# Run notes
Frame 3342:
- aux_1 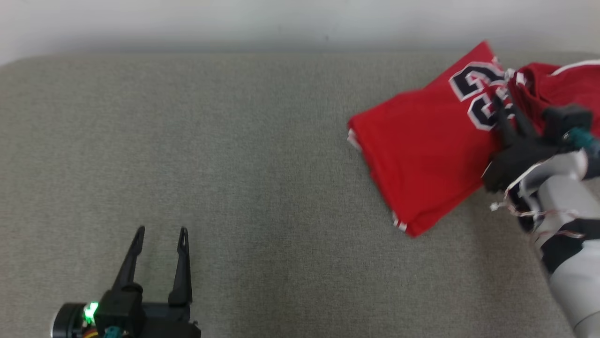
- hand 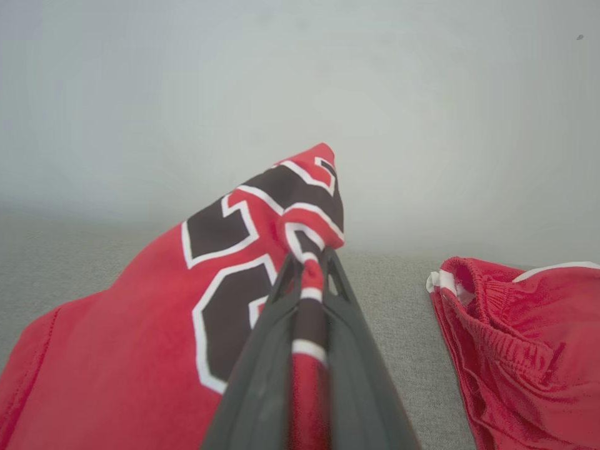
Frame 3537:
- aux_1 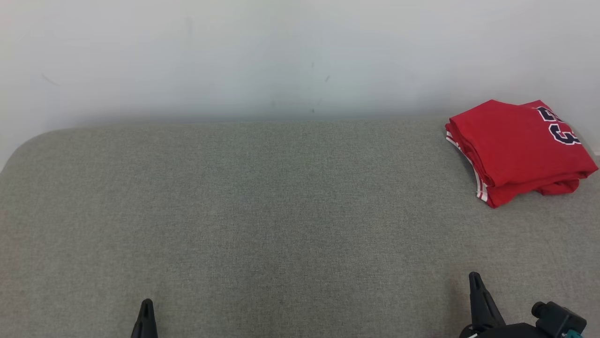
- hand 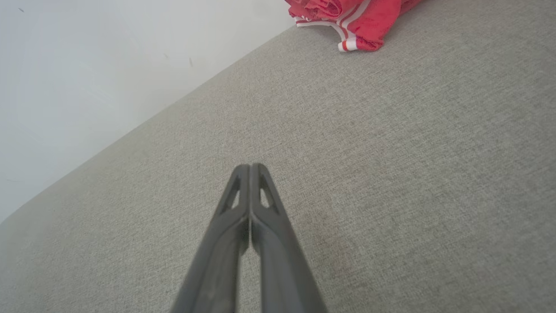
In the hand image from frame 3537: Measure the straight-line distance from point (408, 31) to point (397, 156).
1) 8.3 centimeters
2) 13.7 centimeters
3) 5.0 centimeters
2) 13.7 centimeters
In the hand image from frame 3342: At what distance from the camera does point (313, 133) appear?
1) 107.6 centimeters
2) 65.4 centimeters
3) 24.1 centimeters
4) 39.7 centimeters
4) 39.7 centimeters
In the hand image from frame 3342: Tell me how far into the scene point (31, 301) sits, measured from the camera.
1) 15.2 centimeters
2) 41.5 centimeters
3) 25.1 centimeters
3) 25.1 centimeters
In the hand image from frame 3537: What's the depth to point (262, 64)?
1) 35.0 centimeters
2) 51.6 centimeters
1) 35.0 centimeters
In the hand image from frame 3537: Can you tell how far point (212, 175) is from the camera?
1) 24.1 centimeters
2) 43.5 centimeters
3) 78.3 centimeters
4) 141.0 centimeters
1) 24.1 centimeters
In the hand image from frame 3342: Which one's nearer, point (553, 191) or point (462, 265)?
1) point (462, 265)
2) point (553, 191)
1) point (462, 265)
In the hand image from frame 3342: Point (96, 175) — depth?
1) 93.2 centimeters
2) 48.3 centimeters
2) 48.3 centimeters
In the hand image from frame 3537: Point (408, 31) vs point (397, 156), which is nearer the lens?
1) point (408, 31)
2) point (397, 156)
2) point (397, 156)
